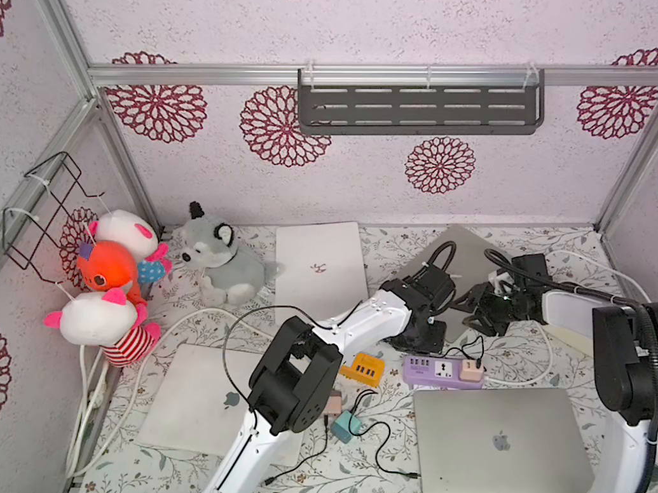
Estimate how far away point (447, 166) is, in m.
1.150
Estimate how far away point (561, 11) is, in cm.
86.9
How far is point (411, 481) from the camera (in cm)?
83.6
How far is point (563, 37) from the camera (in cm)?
91.0
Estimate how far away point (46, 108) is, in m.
0.848
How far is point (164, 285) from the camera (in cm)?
112.5
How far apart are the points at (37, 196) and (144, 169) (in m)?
0.381
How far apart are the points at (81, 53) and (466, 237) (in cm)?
93.0
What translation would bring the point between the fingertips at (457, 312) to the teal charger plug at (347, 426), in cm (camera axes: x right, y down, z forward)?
-23.6, 19.4, -16.6
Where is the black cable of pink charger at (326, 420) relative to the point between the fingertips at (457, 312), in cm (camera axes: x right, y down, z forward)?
-27.6, 19.5, -13.1
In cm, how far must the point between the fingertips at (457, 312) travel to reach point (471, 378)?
16.1
